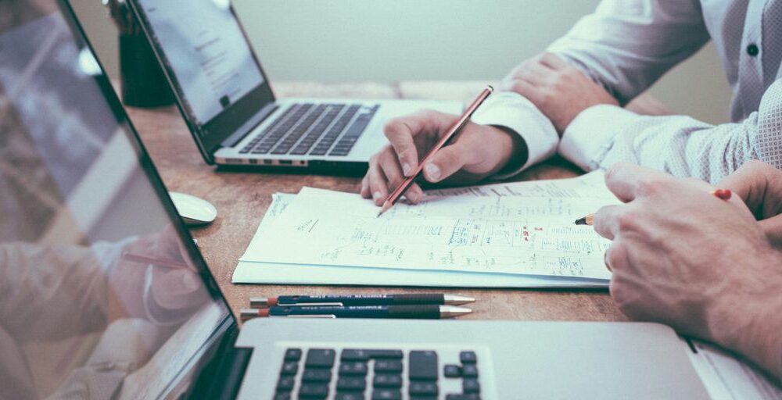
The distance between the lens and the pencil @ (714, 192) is 45.5 centimetres.
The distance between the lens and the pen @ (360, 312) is 44.6 centimetres.
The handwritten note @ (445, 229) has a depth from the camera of 54.3 centimetres.
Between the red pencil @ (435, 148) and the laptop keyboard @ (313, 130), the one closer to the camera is the red pencil.
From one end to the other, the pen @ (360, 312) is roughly 14.3 centimetres.
